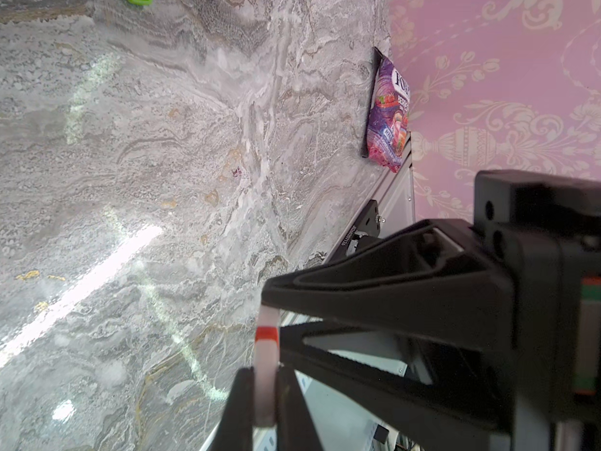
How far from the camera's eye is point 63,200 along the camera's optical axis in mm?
177

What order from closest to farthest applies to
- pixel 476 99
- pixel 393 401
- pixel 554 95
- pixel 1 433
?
pixel 393 401
pixel 1 433
pixel 554 95
pixel 476 99

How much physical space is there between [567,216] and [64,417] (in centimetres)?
27.1

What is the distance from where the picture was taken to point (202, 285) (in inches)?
11.07

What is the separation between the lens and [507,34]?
1.747 feet

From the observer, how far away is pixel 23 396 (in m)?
0.178

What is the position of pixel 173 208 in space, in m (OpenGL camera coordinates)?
(-0.099, 0.013, -0.242)

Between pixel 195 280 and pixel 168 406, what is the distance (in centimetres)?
9.8

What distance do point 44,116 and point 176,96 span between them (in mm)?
90

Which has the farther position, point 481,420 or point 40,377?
point 40,377

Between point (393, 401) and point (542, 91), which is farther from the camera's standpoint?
point (542, 91)

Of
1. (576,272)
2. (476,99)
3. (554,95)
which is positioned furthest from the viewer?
(476,99)

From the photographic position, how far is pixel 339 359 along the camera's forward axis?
123mm

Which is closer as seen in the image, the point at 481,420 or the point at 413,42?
the point at 481,420

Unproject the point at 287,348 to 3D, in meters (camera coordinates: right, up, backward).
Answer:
(-0.006, -0.043, -0.128)

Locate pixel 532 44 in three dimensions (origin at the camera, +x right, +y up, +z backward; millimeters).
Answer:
(355, 265, -527)

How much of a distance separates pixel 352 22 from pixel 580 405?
0.449 m

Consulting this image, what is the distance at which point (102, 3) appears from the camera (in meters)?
0.174

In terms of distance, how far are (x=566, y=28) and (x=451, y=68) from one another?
0.153 meters

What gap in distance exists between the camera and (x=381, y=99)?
50.3 centimetres

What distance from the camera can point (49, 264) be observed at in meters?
0.177

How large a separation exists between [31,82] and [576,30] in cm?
66.5

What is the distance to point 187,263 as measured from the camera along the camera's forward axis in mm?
264
